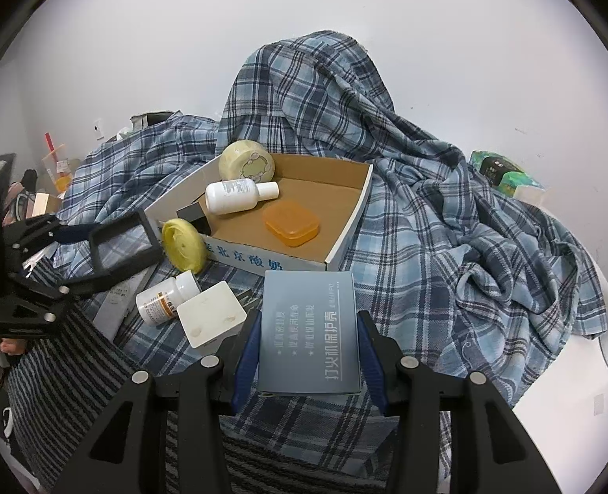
<question>For the flat grey pack located at (122, 302) and the cream round tin located at (247, 161), which is farther from the camera?
[A] the cream round tin
[B] the flat grey pack</question>
<answer>A</answer>
<question>What's the depth of the orange case located at (291, 223) in this frame?
[A] 439 millimetres
[B] 251 millimetres</question>
<answer>B</answer>
<question>How much further from the lens than the white square box located at (211, 319) is the spot at pixel (184, 108)?
[A] 121 millimetres
[B] 621 millimetres
[C] 209 millimetres
[D] 360 millimetres</question>
<answer>D</answer>
<question>closer one? the green packet located at (500, 172) / the yellow round lid located at (184, 245)
[A] the green packet
[B] the yellow round lid</question>
<answer>B</answer>
<question>In this picture, how far from the camera is the plaid cloth located at (445, 227)?
[A] 124 millimetres
[B] 247 millimetres
[C] 62 millimetres
[D] 31 millimetres</question>
<answer>B</answer>
<question>So how far away from us is the white pill bottle located at (165, 300) in this picture?
[A] 302 millimetres
[B] 171 millimetres</question>
<answer>B</answer>
